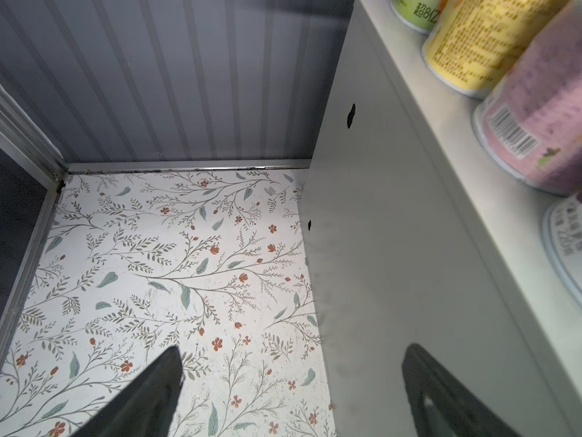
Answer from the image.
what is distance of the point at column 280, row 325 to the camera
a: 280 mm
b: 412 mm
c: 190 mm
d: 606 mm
b

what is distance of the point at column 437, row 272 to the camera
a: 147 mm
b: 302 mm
a

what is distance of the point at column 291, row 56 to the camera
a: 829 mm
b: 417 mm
b

